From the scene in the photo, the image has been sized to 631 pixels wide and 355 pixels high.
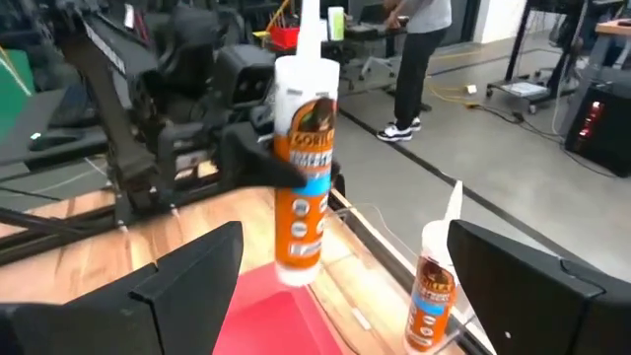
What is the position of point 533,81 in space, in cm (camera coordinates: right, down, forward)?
(224.8, -101.5, 336.5)

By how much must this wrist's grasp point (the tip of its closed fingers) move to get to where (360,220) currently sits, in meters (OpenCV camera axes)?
(0.069, 0.071, 0.554)

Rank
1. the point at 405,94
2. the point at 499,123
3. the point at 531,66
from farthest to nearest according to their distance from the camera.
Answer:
the point at 531,66
the point at 499,123
the point at 405,94

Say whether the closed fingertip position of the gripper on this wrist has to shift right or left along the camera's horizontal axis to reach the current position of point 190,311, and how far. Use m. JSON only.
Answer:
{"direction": "left", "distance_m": 0.040}

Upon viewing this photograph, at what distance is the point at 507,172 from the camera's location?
2276mm

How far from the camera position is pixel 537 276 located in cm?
6.9

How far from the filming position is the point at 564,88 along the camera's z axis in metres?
3.131

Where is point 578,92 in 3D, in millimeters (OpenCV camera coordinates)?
(1996, -661, 2468)

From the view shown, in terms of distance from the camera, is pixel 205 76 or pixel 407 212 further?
pixel 407 212

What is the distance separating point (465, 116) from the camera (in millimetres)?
3048

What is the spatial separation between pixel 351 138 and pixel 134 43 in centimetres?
242.9

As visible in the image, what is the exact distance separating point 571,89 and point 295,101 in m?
3.896

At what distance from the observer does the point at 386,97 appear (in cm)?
352.6

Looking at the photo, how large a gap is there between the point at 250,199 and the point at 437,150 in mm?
2121

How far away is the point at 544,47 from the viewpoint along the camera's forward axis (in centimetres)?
405.8

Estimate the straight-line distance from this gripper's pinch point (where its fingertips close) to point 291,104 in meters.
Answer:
0.152

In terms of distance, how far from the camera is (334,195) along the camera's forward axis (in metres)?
0.744

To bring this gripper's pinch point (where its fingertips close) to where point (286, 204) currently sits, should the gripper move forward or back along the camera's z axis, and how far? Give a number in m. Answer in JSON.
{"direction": "forward", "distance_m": 0.174}

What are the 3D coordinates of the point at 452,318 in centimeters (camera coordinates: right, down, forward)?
(17.7, 19.2, 43.3)

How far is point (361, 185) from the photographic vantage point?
2.210 meters

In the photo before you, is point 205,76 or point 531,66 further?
point 531,66

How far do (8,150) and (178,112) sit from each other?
2.948ft

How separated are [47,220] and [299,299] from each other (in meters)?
0.521

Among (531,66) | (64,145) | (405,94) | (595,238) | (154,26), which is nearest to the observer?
(154,26)

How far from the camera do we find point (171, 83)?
0.324m

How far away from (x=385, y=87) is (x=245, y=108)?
3669 mm

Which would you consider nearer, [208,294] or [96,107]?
[208,294]
